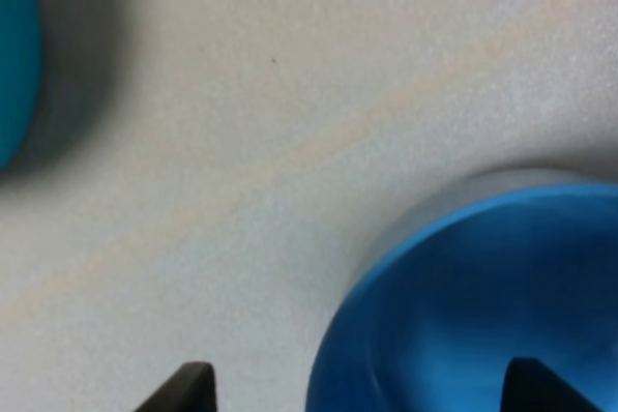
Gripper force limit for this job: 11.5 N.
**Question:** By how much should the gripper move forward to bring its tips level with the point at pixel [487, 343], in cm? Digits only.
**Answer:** 6

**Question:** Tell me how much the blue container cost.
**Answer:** The photo can't show what it cost.

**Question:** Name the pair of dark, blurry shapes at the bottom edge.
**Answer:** The gripper's fingertips

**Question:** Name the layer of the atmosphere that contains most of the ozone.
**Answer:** The stratosphere

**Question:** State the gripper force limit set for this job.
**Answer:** 11.5 N

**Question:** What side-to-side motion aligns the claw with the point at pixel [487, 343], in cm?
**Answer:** 4 to the right

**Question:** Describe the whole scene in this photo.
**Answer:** A blue, rounded, hollow container sits at the lower right on a pale, speckled surface with a faint tan streak. Part of a teal object shows at the upper left, casting a soft shadow. Two dark gripper tips poke in from the bottom edge.

